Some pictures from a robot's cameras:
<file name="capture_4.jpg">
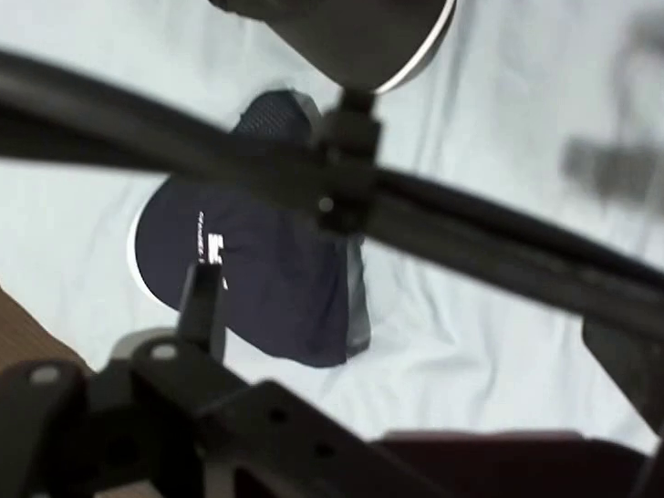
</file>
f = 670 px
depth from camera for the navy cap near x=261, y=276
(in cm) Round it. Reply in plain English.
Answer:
Looks like 49 centimeters.
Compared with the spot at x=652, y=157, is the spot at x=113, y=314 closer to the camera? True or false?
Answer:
false
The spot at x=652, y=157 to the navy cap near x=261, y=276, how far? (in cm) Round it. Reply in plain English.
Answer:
Somewhere around 26 centimeters.
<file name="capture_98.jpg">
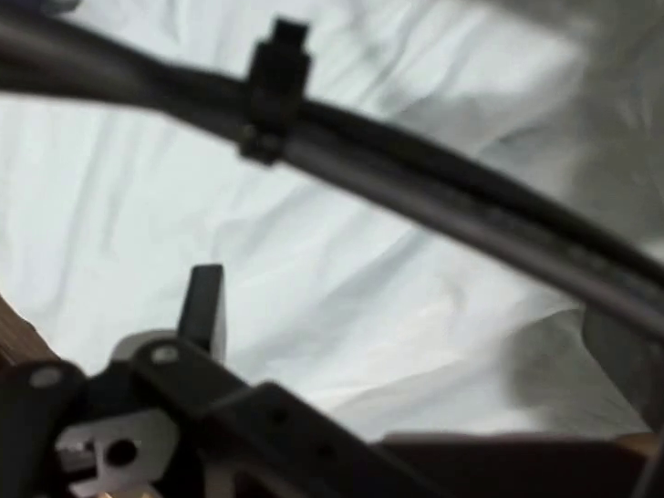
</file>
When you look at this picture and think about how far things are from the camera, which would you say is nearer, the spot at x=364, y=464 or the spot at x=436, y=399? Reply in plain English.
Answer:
Going with the spot at x=364, y=464.
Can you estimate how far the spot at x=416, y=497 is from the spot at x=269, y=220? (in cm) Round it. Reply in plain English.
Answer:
It comes to 37 centimeters.
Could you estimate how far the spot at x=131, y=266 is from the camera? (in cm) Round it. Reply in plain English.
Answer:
The spot at x=131, y=266 sits about 49 centimeters away.
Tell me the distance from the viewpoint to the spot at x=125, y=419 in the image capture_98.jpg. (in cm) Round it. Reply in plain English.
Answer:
The depth is 11 centimeters.
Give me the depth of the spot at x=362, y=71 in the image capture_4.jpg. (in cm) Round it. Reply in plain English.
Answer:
It's about 45 centimeters away.
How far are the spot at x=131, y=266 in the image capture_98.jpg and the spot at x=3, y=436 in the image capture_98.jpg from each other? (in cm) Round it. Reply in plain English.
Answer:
41 centimeters
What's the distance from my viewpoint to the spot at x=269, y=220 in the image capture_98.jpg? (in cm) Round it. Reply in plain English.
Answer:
That's 44 centimeters.
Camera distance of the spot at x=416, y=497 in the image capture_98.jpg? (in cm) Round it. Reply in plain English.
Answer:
About 8 centimeters from the camera.
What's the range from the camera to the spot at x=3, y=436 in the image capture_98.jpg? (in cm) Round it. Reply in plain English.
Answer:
Approximately 9 centimeters.
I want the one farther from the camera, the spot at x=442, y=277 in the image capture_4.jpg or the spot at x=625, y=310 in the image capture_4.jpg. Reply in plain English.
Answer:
I think the spot at x=442, y=277 in the image capture_4.jpg.
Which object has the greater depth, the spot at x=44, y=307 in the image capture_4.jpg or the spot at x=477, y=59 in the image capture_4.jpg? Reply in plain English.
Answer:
The spot at x=44, y=307 in the image capture_4.jpg lies farther out.
